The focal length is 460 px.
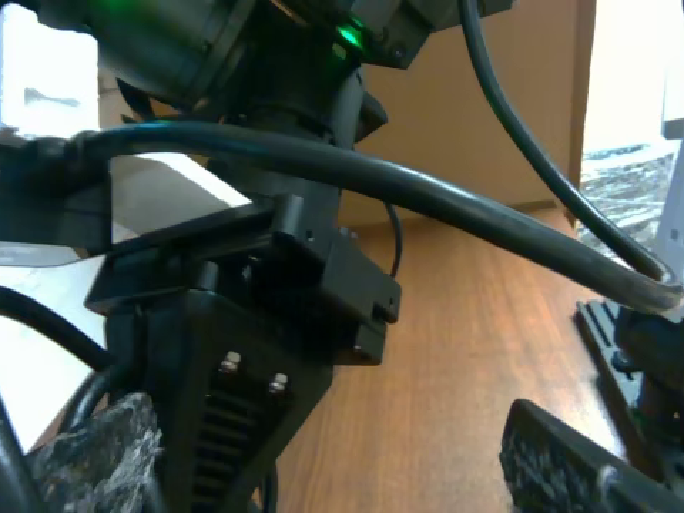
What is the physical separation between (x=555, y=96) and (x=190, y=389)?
86.6cm

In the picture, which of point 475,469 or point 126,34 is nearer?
point 126,34

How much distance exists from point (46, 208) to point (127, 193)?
0.027 m

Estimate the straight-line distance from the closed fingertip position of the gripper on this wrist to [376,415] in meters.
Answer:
0.485

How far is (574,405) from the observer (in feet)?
1.655

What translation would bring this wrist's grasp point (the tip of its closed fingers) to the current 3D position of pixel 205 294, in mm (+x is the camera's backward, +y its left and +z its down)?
(-36, 37, -23)

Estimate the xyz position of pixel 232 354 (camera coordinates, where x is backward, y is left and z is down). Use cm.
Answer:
(-13.8, 3.3, 2.9)

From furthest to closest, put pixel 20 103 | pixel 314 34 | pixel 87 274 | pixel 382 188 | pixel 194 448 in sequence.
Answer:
pixel 87 274
pixel 314 34
pixel 194 448
pixel 20 103
pixel 382 188

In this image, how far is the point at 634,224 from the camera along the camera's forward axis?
6.764ft

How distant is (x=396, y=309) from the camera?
0.160 meters

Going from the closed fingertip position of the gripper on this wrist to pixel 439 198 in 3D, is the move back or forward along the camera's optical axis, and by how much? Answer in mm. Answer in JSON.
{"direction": "back", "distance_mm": 19}

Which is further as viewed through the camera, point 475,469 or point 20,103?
point 475,469

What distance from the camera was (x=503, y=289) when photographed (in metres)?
0.706

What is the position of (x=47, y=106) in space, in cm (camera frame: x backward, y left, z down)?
(-10.8, 7.0, -3.6)

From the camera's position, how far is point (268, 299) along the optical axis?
146 millimetres

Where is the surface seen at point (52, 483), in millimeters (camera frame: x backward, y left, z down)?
(-61, 39, 30)

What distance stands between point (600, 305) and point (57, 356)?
77.3 centimetres

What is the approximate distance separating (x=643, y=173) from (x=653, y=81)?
1.652ft

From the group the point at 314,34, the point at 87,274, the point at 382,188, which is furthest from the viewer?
the point at 87,274

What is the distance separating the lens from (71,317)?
72.3 cm

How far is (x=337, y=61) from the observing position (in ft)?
0.653

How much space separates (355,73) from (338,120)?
0.033 m

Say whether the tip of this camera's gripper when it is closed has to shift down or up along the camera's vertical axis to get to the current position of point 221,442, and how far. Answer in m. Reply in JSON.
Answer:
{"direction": "down", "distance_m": 0.024}

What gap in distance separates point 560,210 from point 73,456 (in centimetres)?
92.9

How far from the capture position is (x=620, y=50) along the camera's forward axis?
204.9cm

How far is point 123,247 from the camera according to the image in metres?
0.165

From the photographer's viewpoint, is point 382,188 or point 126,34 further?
point 126,34
